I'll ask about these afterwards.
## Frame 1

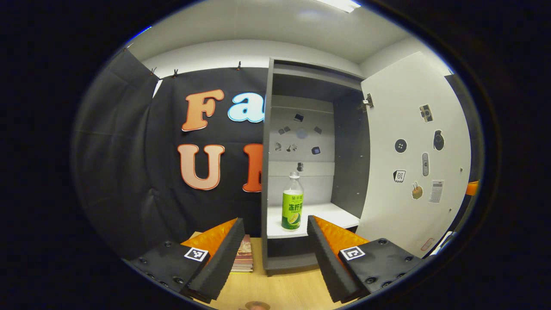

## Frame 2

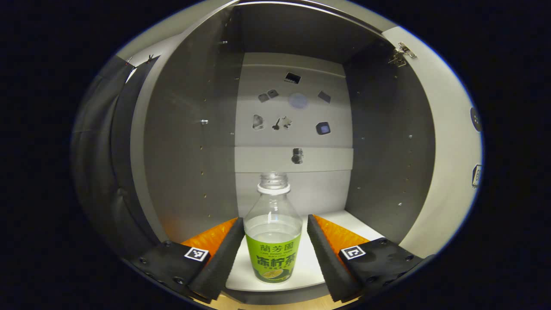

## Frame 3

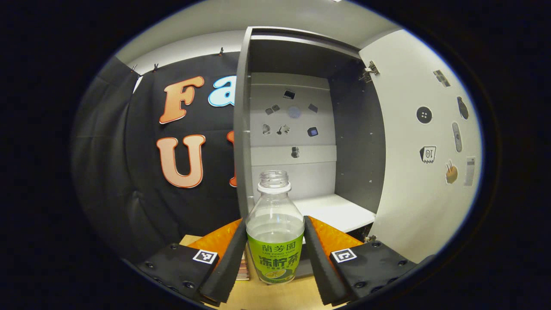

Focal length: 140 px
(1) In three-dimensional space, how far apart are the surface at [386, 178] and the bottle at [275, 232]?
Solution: approx 32.7 cm
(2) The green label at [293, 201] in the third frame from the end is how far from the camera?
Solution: Roughly 36.6 cm.
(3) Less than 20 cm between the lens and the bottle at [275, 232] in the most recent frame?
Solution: Yes
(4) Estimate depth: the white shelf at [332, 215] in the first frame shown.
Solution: Close to 46.8 cm.
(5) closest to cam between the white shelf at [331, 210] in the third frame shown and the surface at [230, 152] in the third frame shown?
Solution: The white shelf at [331, 210] in the third frame shown is nearer.
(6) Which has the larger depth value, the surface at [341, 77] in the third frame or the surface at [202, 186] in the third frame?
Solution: The surface at [202, 186] in the third frame is the farther one.
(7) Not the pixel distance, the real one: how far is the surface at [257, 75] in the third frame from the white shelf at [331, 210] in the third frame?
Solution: It's about 64.5 cm.
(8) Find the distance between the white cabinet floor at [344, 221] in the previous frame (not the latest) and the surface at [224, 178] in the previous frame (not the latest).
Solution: Roughly 34.6 cm in a straight line.
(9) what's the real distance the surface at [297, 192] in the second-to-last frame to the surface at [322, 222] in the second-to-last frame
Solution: 22.9 cm or so.
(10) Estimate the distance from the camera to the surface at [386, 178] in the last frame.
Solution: 26.4 cm.
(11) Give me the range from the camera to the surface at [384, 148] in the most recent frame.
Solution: That's 28.0 cm.
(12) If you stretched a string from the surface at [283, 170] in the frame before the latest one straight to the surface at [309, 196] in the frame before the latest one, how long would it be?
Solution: Somewhere around 11.5 cm.
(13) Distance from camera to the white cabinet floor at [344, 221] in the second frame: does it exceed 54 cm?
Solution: No
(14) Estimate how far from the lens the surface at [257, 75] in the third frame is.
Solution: That's 48.3 cm.
